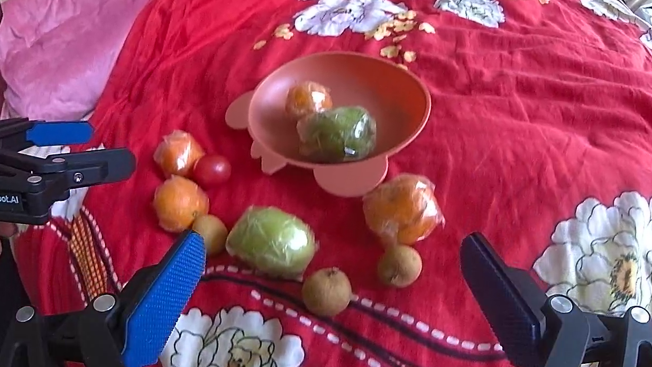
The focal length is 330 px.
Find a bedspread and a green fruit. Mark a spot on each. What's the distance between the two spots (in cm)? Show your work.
Bedspread: pixel (604, 171), depth ≈ 17.0 cm
Green fruit: pixel (272, 240), depth ≈ 16.9 cm
Gap across the image ≈ 22.9 cm
Depth gap = 17.0 − 16.9 = 0.1 cm
Distance = √(gap across the image² + depth gap²) = √(22.9² + 0.1²) = 22.9 cm
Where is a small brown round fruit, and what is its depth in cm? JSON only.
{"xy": [325, 293], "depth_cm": 15.5}
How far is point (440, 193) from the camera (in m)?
0.20
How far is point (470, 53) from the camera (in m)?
0.31
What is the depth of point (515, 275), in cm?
7.6
